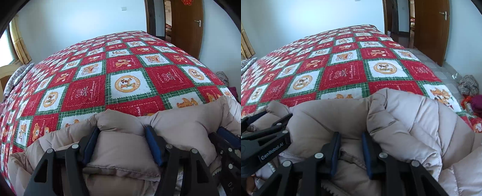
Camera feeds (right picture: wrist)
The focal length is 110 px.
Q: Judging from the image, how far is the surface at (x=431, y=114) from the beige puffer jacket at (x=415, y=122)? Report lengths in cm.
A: 2.5 cm
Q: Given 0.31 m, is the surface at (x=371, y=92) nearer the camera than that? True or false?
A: true
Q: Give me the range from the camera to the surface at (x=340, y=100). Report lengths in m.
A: 0.121 m
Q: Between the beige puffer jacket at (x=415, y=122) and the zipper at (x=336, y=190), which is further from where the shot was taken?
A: the beige puffer jacket
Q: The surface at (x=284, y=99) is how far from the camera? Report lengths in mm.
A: 176 mm
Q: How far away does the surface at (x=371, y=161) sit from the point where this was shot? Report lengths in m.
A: 0.065 m
